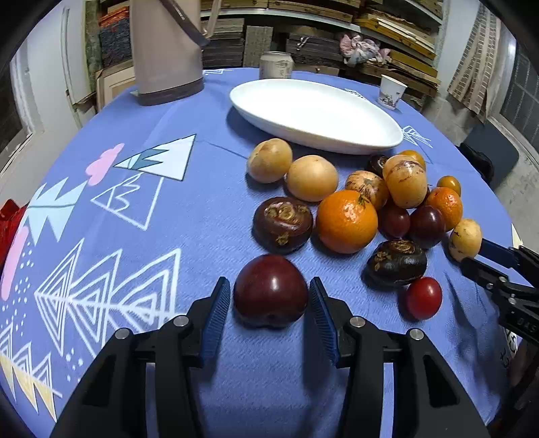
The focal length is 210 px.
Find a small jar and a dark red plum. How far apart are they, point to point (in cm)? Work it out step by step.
Small jar: at (277, 65), depth ≈ 29.6 cm
Dark red plum: at (271, 294), depth ≈ 9.4 cm
Offset across the image ≈ 33.5 cm
Depth offset = 29.6 - 9.4 = 20.2 cm
Total distance = √(offset across the image² + depth offset²) = √(33.5² + 20.2²) = 39.1 cm
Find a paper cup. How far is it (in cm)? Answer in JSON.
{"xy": [391, 92], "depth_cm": 37.1}
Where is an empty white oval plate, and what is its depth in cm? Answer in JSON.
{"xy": [317, 115], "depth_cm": 27.9}
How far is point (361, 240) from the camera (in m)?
0.128
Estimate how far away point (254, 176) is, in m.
0.168
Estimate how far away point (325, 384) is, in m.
0.092
